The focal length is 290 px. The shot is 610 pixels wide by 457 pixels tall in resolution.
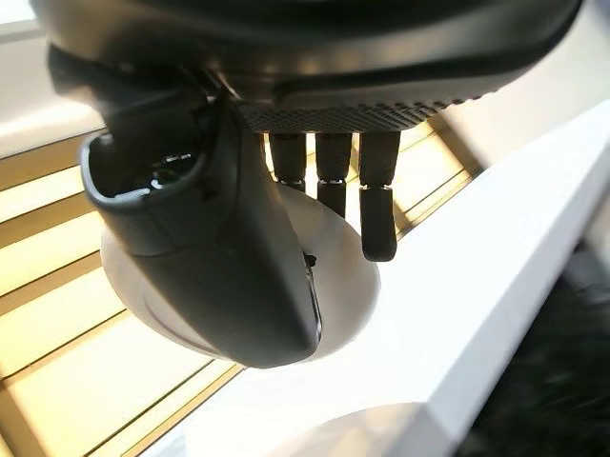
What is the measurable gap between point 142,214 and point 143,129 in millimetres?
15

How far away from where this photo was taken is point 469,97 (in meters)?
0.067

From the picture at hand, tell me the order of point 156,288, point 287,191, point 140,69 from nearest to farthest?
point 140,69, point 156,288, point 287,191

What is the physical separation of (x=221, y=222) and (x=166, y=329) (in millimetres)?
135

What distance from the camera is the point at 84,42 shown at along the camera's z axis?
0.142ft

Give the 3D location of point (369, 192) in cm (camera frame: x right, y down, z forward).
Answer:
(3.0, -2.1, 13.5)

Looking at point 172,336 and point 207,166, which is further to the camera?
point 172,336

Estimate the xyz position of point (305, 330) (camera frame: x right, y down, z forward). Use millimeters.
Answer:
(0, 29, 88)

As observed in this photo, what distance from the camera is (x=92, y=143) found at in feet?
0.194

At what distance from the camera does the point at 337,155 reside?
5.55 inches

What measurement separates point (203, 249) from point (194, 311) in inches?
0.84

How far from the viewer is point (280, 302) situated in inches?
2.93

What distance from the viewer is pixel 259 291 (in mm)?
69

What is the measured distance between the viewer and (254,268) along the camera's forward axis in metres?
0.064

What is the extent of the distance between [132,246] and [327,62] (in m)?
0.051

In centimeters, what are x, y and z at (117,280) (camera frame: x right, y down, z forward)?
(-9.4, 2.1, 14.4)

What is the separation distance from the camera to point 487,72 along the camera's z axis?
0.055 m

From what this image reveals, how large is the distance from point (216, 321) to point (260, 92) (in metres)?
0.054

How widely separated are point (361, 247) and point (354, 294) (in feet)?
0.078

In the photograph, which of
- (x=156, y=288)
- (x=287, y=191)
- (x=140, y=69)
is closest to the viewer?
(x=140, y=69)

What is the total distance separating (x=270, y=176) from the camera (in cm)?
6.8

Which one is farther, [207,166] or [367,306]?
[367,306]

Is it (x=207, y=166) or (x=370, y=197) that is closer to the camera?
(x=207, y=166)
